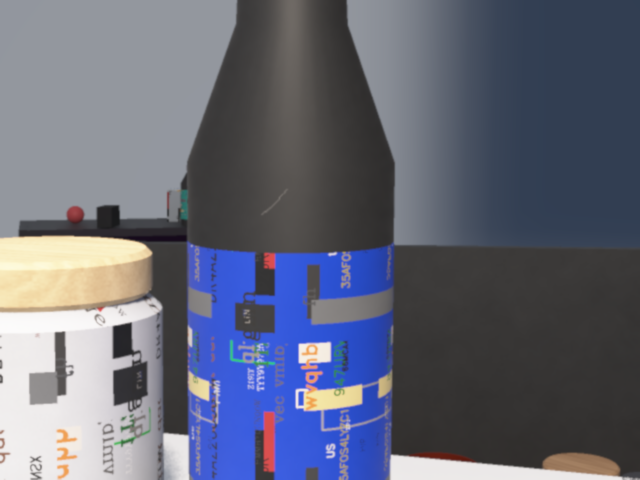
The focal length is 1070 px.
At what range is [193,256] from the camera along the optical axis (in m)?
0.301

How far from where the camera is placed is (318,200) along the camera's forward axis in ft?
0.930

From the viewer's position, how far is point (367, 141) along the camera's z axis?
293mm

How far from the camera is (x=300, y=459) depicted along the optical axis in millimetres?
291

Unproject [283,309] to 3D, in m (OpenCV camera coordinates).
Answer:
(-0.010, 0.018, 0.286)

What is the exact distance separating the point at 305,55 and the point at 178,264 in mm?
1158

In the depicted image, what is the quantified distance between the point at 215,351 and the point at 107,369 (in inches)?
1.85

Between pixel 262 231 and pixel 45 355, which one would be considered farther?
pixel 45 355

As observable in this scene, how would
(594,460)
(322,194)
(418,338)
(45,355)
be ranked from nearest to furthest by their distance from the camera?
(322,194) → (45,355) → (594,460) → (418,338)

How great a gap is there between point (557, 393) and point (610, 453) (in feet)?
0.358

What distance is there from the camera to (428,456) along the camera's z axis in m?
1.208

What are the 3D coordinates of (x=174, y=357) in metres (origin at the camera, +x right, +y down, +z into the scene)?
(-0.196, 0.158, 1.444)

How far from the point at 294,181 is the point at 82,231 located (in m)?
2.095

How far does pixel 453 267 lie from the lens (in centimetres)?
141.6

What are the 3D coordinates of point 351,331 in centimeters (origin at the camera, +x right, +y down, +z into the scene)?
(0.9, 2.5, 29.2)

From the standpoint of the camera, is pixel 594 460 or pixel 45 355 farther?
pixel 594 460

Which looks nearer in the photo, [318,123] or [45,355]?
[318,123]

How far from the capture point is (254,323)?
0.944 feet

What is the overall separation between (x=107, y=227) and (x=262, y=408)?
2.108m

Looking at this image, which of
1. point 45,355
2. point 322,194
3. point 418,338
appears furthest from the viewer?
point 418,338

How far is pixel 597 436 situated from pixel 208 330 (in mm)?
1231

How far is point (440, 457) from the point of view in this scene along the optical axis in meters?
1.208

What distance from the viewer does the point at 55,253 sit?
0.336 m
